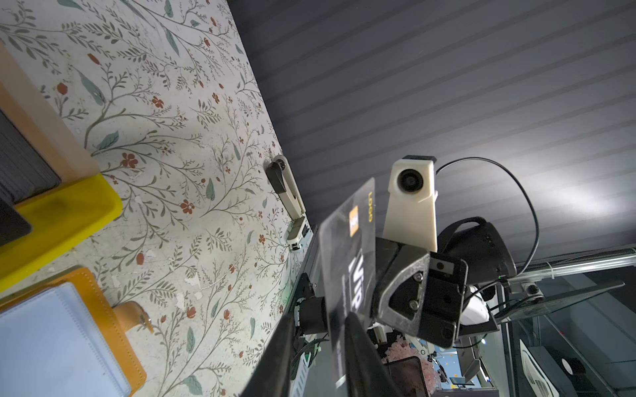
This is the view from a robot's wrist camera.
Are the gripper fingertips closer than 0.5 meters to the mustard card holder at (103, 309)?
Yes.
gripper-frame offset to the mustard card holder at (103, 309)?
Left 0.170 meters; down 0.066 meters; forward 0.062 meters.
